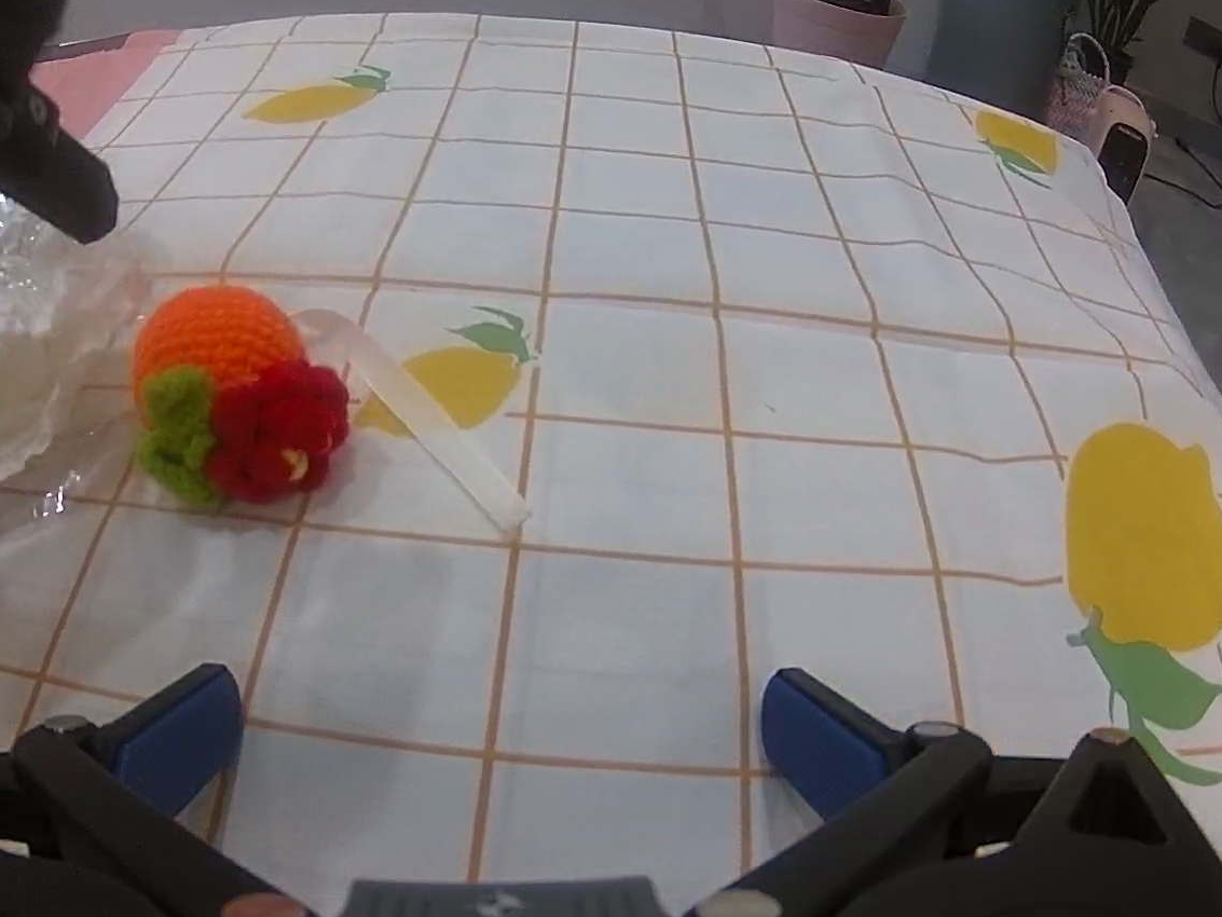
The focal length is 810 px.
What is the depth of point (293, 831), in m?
0.132
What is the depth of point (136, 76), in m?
0.332
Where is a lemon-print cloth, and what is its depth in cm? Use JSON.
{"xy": [831, 372], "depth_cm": 20.2}
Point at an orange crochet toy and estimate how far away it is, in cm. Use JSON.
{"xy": [237, 416], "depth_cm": 15.7}
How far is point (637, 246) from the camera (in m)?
0.235
